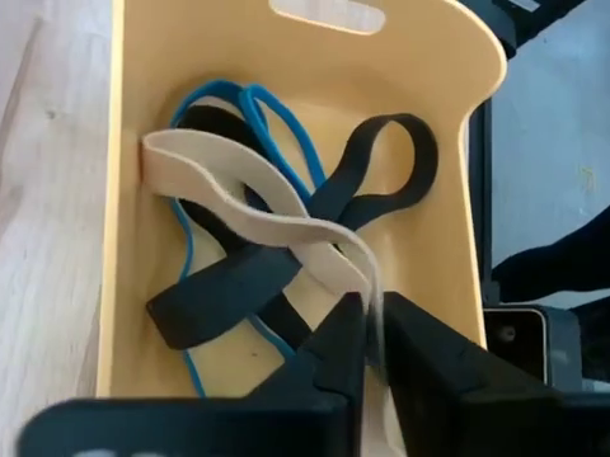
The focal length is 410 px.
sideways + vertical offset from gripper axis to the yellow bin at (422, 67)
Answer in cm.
It's 2.9 cm right and 6.2 cm up in the gripper's frame.

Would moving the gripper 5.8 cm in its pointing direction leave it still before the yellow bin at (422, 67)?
yes

